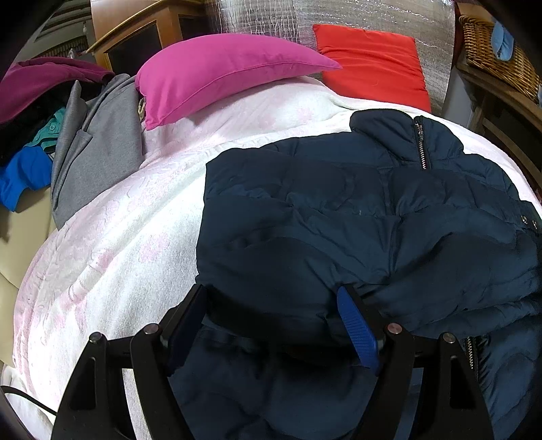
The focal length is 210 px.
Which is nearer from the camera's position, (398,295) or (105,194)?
(398,295)

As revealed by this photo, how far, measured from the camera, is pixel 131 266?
0.18 m

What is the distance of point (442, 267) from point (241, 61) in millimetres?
375

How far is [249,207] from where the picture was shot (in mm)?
147

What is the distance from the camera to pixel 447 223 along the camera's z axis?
104mm

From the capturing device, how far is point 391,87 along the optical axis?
1.459 ft

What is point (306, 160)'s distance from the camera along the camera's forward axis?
0.633 ft

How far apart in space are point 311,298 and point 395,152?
0.622 ft

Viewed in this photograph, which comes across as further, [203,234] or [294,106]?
[294,106]

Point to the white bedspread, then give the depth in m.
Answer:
(112, 257), 0.192 m

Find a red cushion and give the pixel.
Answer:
(373,61)

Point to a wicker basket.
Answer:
[479,46]

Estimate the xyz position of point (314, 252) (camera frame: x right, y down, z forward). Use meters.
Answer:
(0.027, 0.012, 0.123)

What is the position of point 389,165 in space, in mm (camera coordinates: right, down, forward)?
(129, -74, 191)

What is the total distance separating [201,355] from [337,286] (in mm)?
96

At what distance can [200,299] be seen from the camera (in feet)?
0.34

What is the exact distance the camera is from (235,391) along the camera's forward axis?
0.323ft

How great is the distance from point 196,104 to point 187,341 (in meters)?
0.34

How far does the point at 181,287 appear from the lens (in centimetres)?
16.5

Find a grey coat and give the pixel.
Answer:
(98, 146)

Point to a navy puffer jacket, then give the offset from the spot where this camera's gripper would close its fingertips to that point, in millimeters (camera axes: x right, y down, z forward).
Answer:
(356, 217), offset (58, -45, 1)

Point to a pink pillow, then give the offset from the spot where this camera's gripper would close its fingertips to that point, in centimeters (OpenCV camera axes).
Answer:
[220,71], offset (-7.8, -29.1, 12.0)

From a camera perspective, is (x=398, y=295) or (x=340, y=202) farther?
(x=340, y=202)
